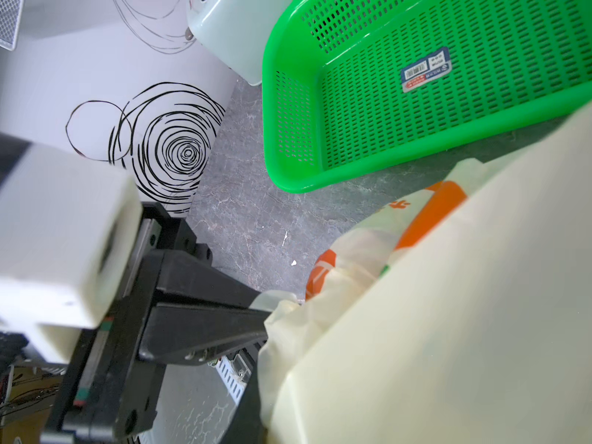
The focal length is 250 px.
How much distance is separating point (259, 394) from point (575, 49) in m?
0.37

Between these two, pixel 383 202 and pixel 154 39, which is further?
pixel 154 39

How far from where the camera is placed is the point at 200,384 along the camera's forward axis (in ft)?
1.70

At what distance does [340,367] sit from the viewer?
7.5cm

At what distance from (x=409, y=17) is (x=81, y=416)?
0.47m

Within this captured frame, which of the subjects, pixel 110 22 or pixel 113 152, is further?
pixel 113 152

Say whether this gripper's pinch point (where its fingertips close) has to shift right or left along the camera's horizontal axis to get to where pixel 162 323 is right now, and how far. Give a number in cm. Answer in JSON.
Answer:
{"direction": "left", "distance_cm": 5.3}

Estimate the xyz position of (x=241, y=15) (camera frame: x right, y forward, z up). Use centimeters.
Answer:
(-8.5, 37.8, 29.7)

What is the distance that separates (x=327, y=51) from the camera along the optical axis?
40.2 centimetres

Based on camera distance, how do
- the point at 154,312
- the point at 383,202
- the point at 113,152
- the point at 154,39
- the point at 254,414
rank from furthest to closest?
the point at 113,152 > the point at 154,39 > the point at 383,202 > the point at 154,312 > the point at 254,414

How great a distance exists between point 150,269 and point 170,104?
587mm

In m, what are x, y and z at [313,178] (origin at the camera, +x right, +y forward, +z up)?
(0.019, 0.294, 0.047)

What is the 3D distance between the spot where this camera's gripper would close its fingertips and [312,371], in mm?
27

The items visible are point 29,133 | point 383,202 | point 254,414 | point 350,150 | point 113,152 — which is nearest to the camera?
point 254,414

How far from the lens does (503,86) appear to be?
27.0 cm

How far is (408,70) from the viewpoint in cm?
33.3

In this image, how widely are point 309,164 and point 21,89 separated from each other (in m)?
0.52

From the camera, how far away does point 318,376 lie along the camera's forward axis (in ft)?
0.23

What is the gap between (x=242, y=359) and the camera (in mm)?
454

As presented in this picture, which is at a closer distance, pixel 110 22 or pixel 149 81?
pixel 110 22

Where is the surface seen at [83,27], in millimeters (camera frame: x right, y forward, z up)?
(-384, 429, 327)

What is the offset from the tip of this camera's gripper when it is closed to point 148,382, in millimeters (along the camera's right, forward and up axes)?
(-63, 15, -18)

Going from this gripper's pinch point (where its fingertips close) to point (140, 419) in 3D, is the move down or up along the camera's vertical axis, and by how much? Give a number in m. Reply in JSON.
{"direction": "down", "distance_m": 0.029}

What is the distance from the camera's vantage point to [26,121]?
1.405 feet

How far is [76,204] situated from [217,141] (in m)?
0.59

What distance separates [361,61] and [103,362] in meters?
0.43

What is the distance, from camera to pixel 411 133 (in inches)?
12.63
